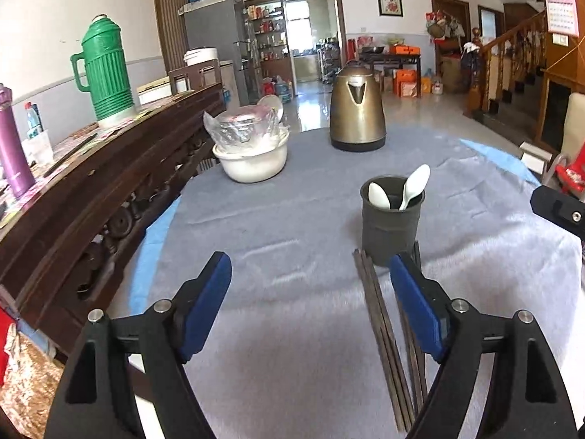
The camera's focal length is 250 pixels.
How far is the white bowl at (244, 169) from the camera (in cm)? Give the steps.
Actual size ≈ 15.1 cm
Opposite edges: (221, 165), (286, 155)
Size in the image = √((286 − 221)² + (165 − 155)²) = 66 px
Distance from the camera = focal length × actual size / size in the image = 250 × 15.1 / 66 = 57.2 cm
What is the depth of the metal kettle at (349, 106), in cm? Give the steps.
Actual size ≈ 13.4 cm
Opposite edges: (330, 106), (382, 106)
Size in the image = 382 − 330 = 52 px
Distance from the camera = focal length × actual size / size in the image = 250 × 13.4 / 52 = 64.4 cm
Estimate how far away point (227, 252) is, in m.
0.379
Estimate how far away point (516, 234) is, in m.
0.309
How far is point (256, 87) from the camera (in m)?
3.303
